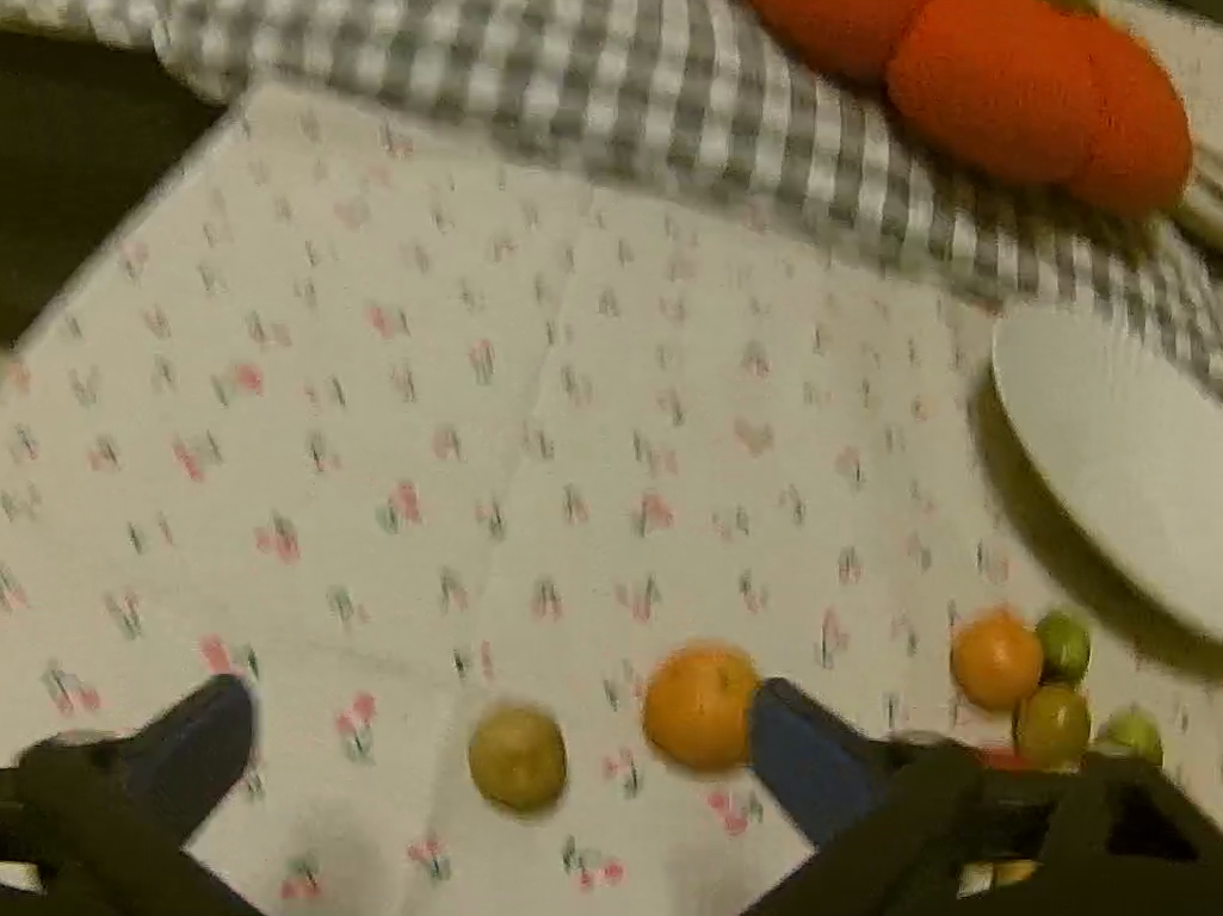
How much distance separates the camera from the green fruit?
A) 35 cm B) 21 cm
B
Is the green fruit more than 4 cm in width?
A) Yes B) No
B
